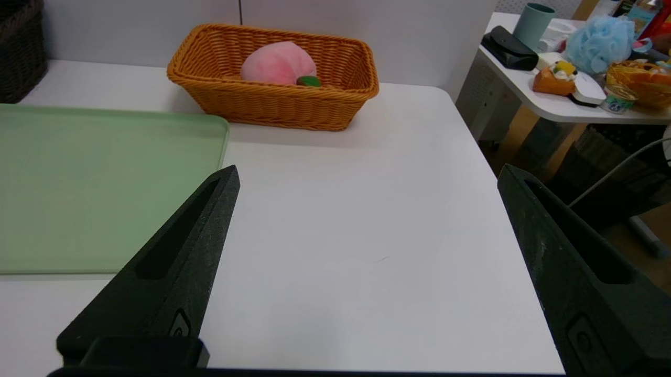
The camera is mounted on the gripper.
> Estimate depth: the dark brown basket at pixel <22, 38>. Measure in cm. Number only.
48.1
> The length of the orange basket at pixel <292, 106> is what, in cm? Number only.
28.9
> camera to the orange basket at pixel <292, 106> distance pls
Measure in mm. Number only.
489
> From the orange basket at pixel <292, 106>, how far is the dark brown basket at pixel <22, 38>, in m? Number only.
0.396
